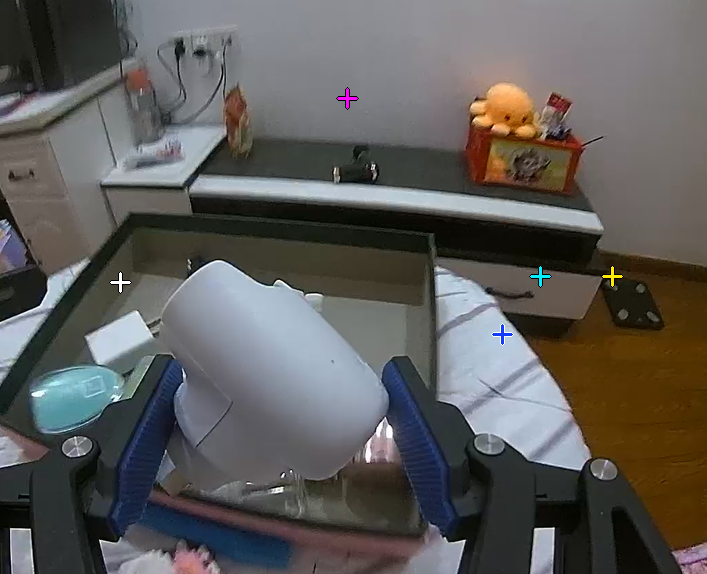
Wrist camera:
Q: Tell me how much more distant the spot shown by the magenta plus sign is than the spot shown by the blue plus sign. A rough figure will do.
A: My estimate is 0.89 meters.
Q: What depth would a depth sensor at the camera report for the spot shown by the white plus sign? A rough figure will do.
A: The spot shown by the white plus sign sits about 0.34 meters away.
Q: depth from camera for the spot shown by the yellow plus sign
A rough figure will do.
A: The spot shown by the yellow plus sign sits about 1.46 meters away.
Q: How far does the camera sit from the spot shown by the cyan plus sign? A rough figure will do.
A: That's 1.10 meters.
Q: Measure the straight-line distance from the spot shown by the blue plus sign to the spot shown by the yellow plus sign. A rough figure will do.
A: About 1.45 meters apart.
